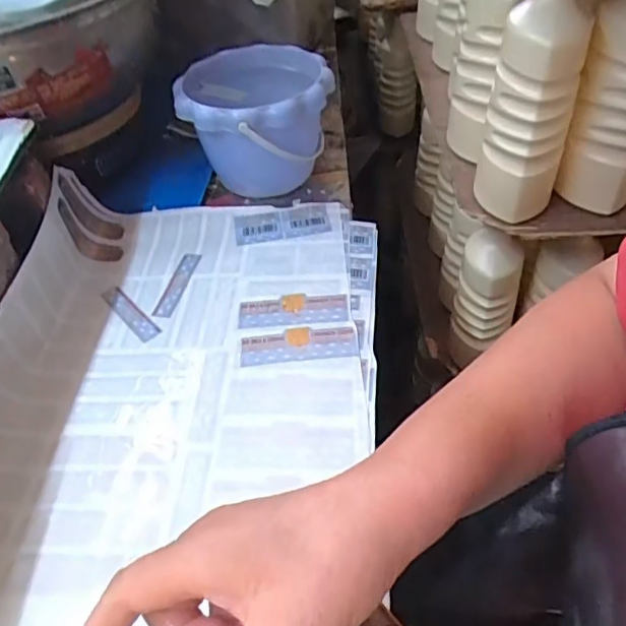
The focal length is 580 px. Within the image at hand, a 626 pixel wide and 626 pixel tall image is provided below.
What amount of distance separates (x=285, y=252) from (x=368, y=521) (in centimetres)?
36.9

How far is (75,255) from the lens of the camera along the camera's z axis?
0.55 metres

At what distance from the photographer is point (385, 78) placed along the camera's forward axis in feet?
4.05

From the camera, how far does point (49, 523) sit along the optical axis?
0.38m

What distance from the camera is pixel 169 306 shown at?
52.2 cm

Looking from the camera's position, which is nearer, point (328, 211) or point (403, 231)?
point (328, 211)

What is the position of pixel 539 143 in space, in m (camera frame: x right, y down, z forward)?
(0.195, -0.146, 0.501)

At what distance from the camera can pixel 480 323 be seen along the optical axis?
0.71m

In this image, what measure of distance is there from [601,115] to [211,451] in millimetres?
436

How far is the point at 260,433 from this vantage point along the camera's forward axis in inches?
16.39

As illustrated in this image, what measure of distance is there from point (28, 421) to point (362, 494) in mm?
320

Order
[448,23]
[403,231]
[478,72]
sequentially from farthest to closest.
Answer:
[403,231] > [448,23] > [478,72]

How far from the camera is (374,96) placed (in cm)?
124.5

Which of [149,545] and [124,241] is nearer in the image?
[149,545]

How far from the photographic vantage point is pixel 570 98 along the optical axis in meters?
0.48

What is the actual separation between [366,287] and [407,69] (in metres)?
0.83

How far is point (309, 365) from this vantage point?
459mm

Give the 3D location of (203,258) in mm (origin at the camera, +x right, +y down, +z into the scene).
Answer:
(-106, -53, 562)

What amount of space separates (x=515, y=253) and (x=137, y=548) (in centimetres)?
48.1

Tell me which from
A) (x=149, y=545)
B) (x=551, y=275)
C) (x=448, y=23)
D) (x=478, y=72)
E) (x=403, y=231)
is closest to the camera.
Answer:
(x=149, y=545)

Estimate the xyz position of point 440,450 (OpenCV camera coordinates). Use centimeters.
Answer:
(5.5, 6.0, 25.2)

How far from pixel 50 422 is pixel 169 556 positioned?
0.832ft

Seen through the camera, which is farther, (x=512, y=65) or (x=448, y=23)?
(x=448, y=23)
